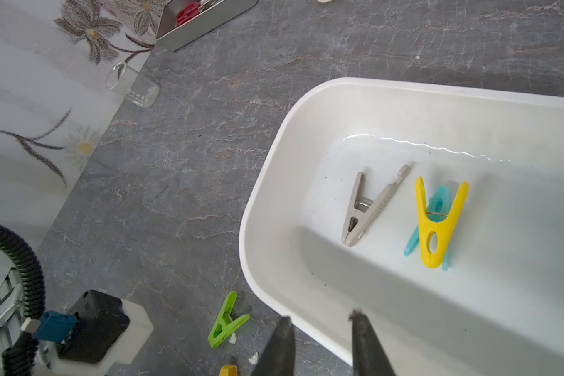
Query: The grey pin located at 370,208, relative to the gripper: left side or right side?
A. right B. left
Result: A
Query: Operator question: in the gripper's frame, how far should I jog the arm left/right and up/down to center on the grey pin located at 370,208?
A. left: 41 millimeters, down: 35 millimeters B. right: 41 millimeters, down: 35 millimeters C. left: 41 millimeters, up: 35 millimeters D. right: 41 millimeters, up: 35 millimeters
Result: B
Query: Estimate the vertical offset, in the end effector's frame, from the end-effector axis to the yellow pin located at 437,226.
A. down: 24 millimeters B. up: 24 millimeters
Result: A
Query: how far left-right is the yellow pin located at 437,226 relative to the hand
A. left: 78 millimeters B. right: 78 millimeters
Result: B
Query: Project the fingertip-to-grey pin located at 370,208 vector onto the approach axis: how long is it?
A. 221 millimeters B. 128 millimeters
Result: B
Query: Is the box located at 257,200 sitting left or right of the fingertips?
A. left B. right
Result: A
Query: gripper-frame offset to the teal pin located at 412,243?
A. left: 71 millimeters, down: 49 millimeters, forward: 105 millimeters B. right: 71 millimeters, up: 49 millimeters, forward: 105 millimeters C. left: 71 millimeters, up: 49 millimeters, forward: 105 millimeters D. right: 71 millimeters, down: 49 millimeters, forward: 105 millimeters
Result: D
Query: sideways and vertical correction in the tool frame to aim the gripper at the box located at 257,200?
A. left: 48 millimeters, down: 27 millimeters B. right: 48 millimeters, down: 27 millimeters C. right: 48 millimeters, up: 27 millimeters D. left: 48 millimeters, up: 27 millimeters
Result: A
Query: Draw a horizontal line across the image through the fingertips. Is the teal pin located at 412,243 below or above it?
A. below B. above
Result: B
